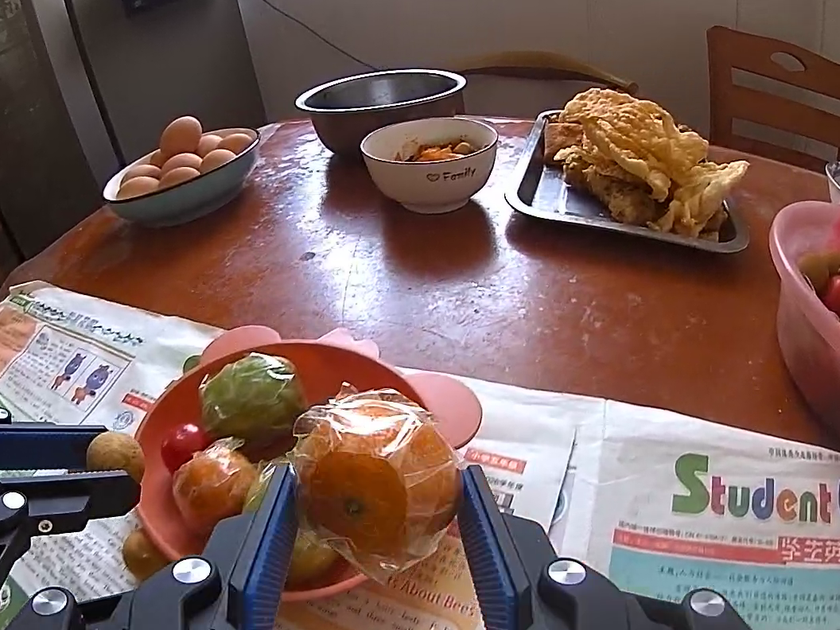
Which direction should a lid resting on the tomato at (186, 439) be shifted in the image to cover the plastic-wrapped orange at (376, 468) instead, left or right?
right
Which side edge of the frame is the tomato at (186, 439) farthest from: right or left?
right
